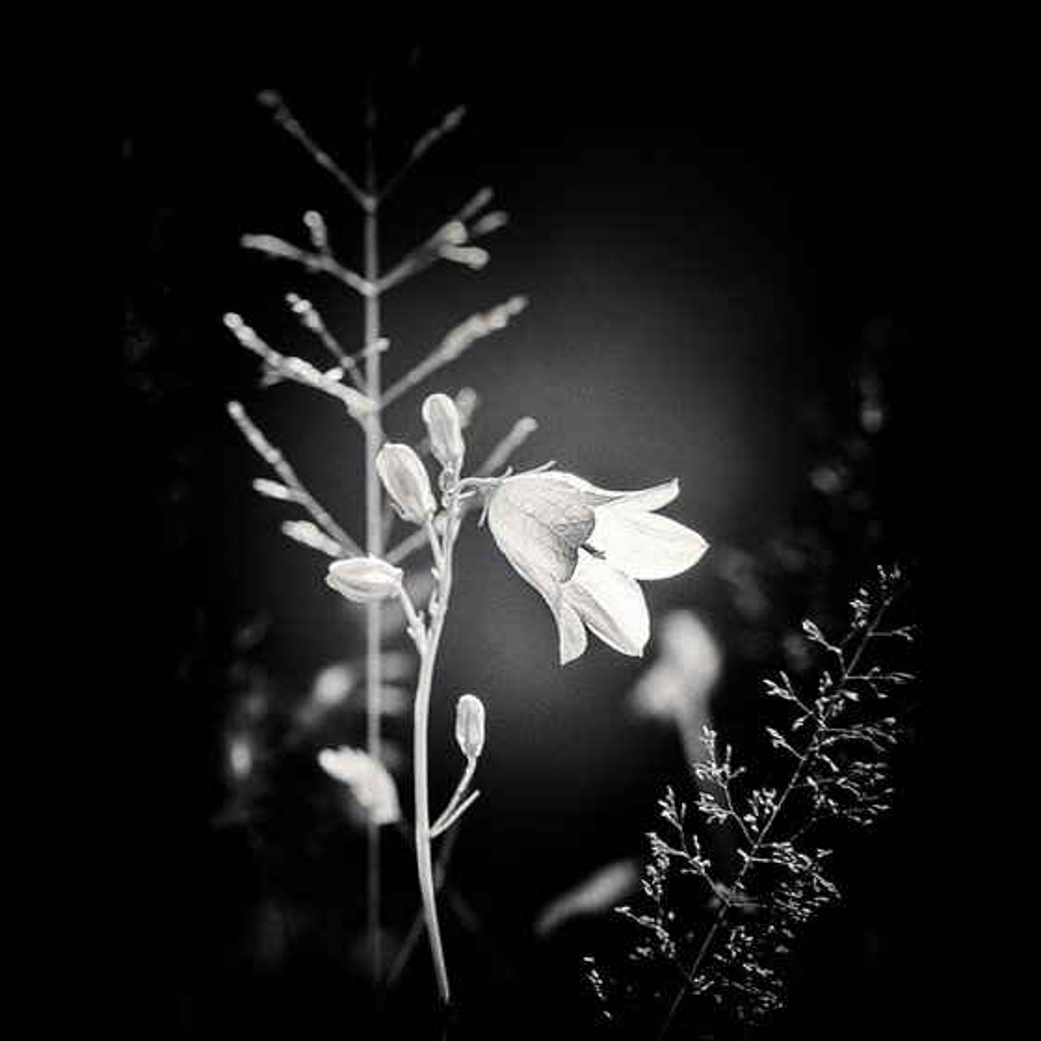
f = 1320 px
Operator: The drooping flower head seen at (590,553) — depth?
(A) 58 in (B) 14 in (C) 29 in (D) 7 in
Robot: D
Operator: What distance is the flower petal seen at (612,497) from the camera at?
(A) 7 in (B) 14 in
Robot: A
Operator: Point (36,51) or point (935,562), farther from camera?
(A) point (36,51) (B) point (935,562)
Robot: A
